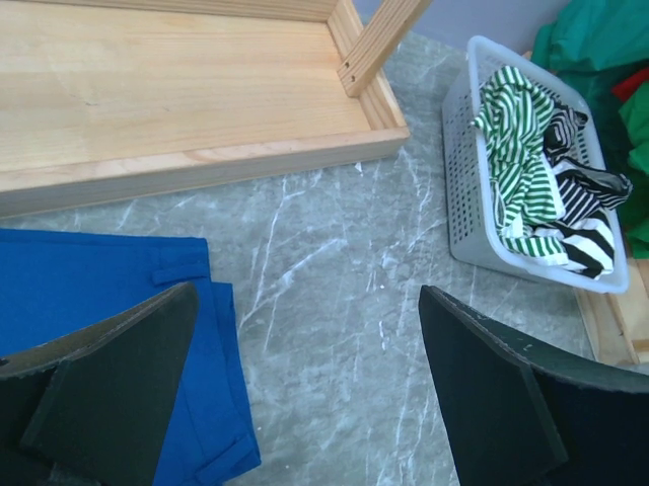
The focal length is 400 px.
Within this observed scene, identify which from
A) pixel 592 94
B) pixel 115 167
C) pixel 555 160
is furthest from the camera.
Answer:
pixel 592 94

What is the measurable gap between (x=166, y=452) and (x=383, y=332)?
9.98 inches

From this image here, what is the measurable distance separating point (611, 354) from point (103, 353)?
2.350ft

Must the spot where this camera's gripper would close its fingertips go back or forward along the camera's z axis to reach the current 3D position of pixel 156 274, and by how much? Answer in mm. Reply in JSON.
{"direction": "forward", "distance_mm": 187}

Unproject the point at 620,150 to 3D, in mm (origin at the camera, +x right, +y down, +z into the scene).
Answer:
(511, -164, 675)

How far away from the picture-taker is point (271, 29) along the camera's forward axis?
20.58 inches

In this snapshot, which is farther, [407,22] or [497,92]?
[497,92]

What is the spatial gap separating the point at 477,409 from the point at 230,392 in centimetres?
29.0

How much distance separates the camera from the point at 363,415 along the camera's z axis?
0.416 meters

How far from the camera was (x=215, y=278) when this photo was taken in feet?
1.286

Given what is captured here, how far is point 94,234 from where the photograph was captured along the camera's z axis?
1.105 ft

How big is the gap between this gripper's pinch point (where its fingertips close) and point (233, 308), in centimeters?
23.6

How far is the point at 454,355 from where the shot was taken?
109 mm

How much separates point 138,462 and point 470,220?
461 mm

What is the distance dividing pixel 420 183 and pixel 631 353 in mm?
397

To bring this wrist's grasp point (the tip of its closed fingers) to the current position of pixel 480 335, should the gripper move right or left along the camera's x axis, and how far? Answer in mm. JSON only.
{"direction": "right", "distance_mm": 43}

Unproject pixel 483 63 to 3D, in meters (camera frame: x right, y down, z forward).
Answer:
(0.244, -0.278, 0.599)

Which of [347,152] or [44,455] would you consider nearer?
[44,455]

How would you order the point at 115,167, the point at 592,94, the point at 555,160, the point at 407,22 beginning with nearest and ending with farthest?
the point at 115,167 < the point at 407,22 < the point at 555,160 < the point at 592,94

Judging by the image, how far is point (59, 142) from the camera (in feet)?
1.184

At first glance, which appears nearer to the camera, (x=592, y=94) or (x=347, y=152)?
(x=347, y=152)

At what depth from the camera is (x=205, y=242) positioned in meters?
0.374

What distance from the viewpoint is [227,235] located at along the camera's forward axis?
41.2cm

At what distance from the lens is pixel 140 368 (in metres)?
0.104

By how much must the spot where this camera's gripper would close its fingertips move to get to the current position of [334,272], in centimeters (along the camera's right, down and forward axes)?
(1.8, 1.4, 30.5)

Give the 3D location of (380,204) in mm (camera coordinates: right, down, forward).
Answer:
(75, -54, 519)

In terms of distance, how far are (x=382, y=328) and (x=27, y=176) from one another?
1.204 feet
